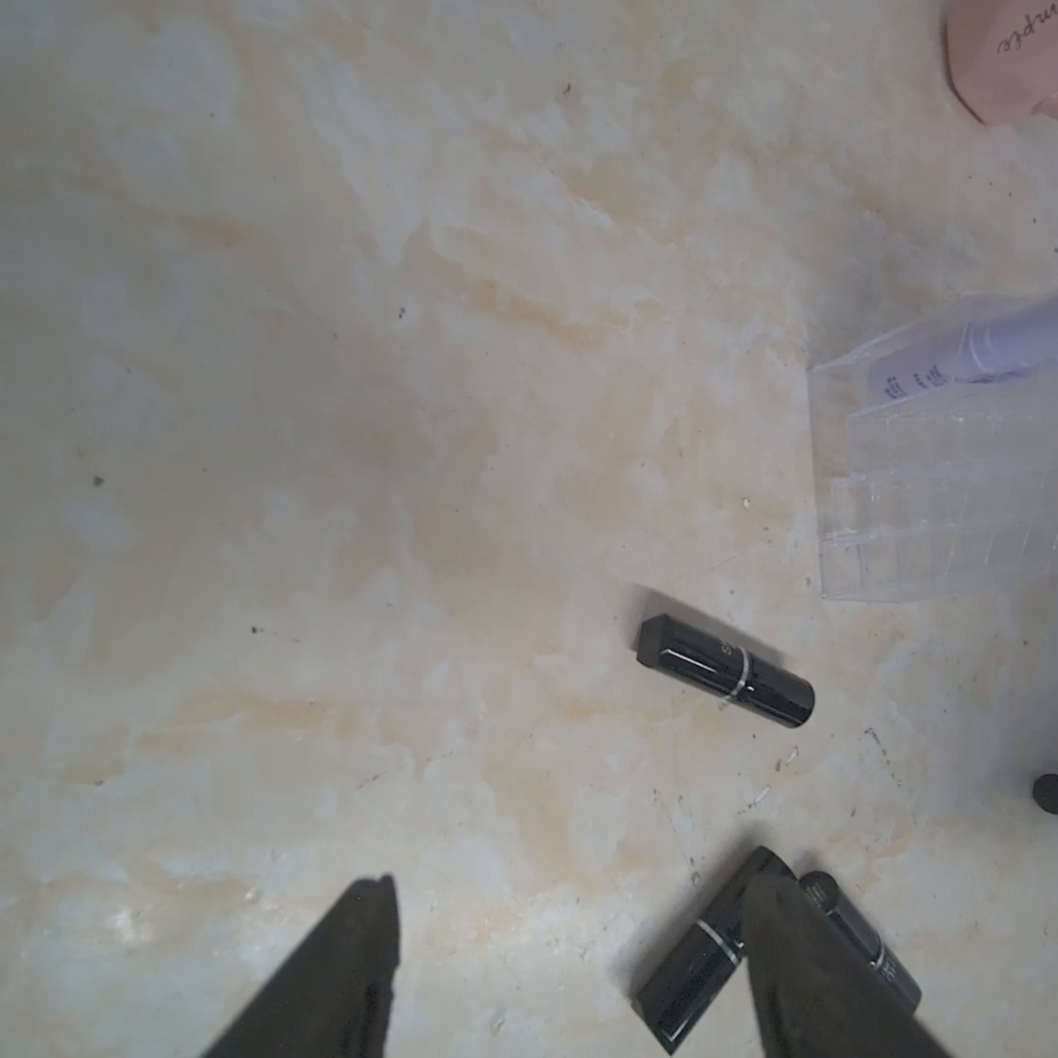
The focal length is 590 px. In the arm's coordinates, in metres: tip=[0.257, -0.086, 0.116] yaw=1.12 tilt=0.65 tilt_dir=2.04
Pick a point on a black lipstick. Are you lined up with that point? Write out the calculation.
Black lipstick: at (684, 651)
Spot straight below the gripper: (420, 741)
Offset right in the picture ≈ 0.090 m
Offset up in the picture ≈ 0.023 m
Picture right, in the arm's axes = (cos(yaw), sin(yaw)) = (cos(1.12), sin(1.12)) = (0.436, 0.900)
Picture up, in the arm's axes = (-sin(yaw), cos(yaw)) = (-0.900, 0.436)
Move = offset right × picture right + offset up × picture up = 0.090 × (0.436, 0.900) + 0.023 × (-0.900, 0.436) = (0.019, 0.091) m
Goal = tip + move = (0.257, -0.086) + (0.019, 0.091) = (0.276, 0.005) m
Length of the move = √(0.019² + 0.091²) = 0.093 m
Lined up (within 0.02 m)? 0.093 ≥ 0.02, so no
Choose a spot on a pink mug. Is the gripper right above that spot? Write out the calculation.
Pink mug: at (1031, 53)
Spot straight below the gripper: (420, 741)
Offset right in the picture ≈ 0.252 m
Offset up in the picture ≈ 0.261 m
Picture right, in the arm's axes = (cos(yaw), sin(yaw)) = (cos(1.12), sin(1.12)) = (0.436, 0.900)
Picture up, in the arm's axes = (-sin(yaw), cos(yaw)) = (-0.900, 0.436)
Move = offset right × picture right + offset up × picture up = 0.252 × (0.436, 0.900) + 0.261 × (-0.900, 0.436) = (-0.125, 0.341) m
Goal = tip + move = (0.257, -0.086) + (-0.125, 0.341) = (0.132, 0.255) m
Length of the move = √((-0.125)² + 0.341²) = 0.363 m
Lined up (within 0.02 m)? 0.363 ≥ 0.02, so no
